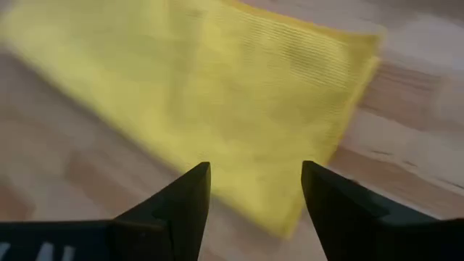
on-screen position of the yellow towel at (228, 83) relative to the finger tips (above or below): above
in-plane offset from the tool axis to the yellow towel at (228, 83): 1.7cm to the left, 2.5cm up
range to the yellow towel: 19.7cm
